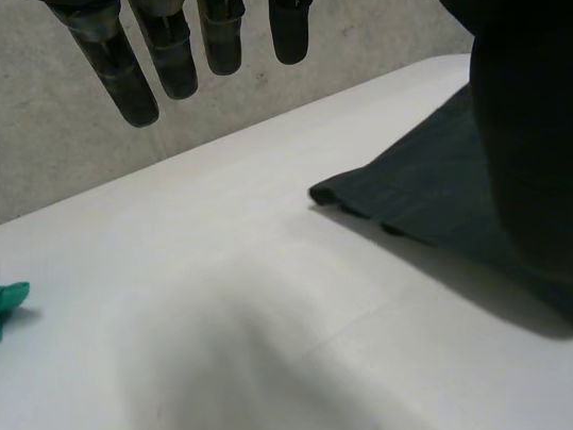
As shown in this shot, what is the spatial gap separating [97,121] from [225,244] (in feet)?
1.31

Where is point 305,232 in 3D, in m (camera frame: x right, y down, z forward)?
(0.016, 0.014, 0.341)

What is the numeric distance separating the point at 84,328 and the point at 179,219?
159 mm

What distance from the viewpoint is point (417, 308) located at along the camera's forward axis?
0.761 feet

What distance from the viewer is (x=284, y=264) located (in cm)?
30.7

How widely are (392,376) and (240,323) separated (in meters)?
0.10

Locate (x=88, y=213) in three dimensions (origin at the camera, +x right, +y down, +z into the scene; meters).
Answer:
(-0.252, -0.002, 0.541)

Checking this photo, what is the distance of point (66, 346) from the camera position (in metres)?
0.29

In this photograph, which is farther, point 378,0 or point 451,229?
point 378,0

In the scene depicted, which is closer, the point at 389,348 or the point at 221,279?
the point at 389,348

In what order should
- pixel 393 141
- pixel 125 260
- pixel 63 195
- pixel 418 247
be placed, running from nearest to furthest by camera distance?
pixel 418 247 → pixel 125 260 → pixel 393 141 → pixel 63 195

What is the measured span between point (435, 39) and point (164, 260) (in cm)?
84.7

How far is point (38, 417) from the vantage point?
23.3 cm

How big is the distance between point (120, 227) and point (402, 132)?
1.127 feet

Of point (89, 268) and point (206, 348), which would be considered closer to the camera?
point (206, 348)

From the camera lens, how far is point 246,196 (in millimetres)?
447

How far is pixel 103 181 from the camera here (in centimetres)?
66.5

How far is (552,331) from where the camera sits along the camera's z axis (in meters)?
0.19

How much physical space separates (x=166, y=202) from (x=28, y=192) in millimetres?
269

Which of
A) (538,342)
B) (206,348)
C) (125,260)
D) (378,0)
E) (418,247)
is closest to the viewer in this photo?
(538,342)

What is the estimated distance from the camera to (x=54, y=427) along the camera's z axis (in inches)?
8.79

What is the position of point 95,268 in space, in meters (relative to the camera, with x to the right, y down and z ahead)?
(-0.172, 0.049, 0.382)

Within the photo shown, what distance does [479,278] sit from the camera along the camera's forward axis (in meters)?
0.24
